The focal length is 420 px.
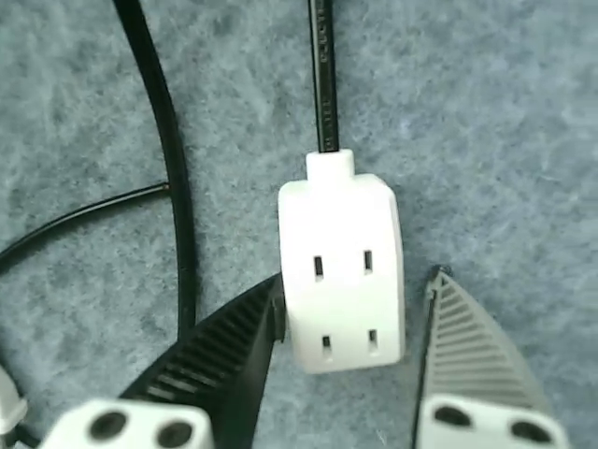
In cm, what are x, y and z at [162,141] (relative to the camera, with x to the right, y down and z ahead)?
(-3.6, -2.2, 11.2)

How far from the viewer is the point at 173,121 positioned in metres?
0.11

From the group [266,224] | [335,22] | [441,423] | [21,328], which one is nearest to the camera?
[441,423]

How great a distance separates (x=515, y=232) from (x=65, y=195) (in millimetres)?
128

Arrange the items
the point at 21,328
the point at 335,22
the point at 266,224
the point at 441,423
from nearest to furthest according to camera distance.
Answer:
the point at 441,423 → the point at 335,22 → the point at 266,224 → the point at 21,328

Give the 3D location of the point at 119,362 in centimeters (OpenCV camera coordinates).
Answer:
(-6.2, 4.8, 14.6)

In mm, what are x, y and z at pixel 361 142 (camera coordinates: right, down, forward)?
(16, -21, 110)

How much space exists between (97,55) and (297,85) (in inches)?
2.02

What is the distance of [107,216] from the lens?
4.88 inches

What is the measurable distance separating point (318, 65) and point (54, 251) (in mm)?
97

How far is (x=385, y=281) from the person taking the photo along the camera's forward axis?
0.11m

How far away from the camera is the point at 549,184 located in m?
0.11

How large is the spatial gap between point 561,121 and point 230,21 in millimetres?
85

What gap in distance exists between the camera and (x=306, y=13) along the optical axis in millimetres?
100

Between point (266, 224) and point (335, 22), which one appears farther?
point (266, 224)

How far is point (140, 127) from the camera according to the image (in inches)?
4.47

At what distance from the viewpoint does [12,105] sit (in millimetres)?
114

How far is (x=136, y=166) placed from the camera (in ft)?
0.39

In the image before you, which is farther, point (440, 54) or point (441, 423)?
point (440, 54)

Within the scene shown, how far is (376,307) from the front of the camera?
0.357 feet

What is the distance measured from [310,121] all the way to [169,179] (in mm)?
42

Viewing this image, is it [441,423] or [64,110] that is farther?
[64,110]

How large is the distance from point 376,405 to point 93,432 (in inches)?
3.85
